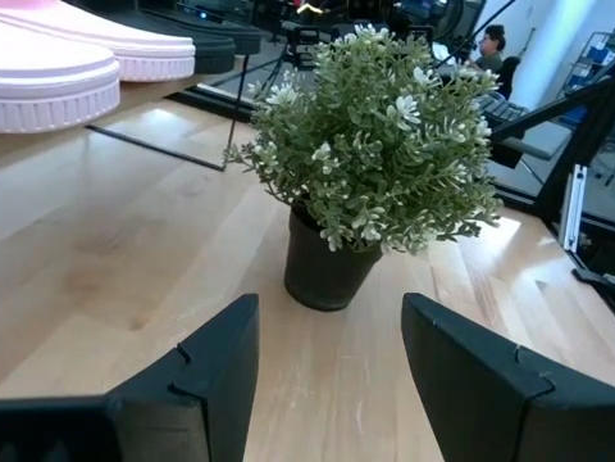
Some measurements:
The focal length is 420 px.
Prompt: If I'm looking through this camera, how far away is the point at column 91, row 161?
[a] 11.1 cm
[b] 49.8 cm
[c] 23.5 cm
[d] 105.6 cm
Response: [b]

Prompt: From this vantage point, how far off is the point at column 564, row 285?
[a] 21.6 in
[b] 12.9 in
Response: [a]

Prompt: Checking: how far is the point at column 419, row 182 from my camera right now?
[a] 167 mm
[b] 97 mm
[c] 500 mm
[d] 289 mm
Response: [d]

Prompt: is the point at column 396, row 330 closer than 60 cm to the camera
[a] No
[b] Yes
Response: [b]

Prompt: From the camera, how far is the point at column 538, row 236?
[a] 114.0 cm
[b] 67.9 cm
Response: [b]

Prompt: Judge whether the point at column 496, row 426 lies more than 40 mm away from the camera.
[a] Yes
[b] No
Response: [a]

